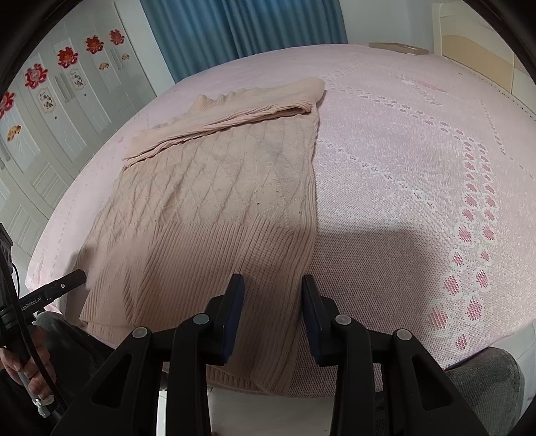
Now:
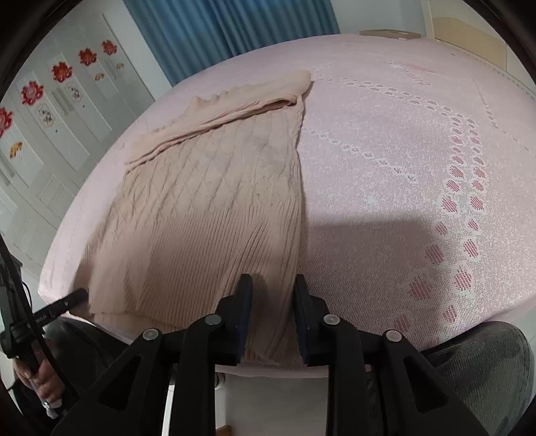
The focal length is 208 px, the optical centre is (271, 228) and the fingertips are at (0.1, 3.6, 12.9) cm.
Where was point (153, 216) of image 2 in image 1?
[155, 219]
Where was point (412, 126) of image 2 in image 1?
[428, 148]
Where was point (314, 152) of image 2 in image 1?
[332, 168]
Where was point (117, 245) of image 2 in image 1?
[114, 248]
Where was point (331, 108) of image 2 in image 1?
[347, 120]
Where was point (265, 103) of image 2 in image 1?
[278, 109]
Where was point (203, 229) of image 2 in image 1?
[211, 242]
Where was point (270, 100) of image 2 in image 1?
[284, 106]
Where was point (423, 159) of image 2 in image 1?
[440, 185]
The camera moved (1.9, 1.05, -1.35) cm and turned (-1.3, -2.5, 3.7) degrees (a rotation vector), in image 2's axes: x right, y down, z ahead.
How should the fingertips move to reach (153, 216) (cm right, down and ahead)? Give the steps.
Same point in image 1: (155, 219)
Lens distortion: too large to triangulate
Estimated depth ≈ 20.9 cm
Right of the camera ≈ -13.5 cm
Down from the camera ≈ -1.3 cm
From the fingertips = (right, down, depth) - fingertips = (-13.5, -1.3, 20.9) - (0.1, 3.6, 12.9) = (-13.6, -4.9, 8.0) cm
Between the fingers? no
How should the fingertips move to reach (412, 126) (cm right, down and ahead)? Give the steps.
Same point in image 1: (428, 148)
Lens distortion: too large to triangulate
Estimated depth ≈ 18.2 cm
Right of the camera ≈ 16.7 cm
Down from the camera ≈ -12.1 cm
From the fingertips = (right, down, depth) - fingertips = (16.7, -12.1, 18.2) - (0.1, 3.6, 12.9) = (16.6, -15.7, 5.3) cm
Between the fingers? no
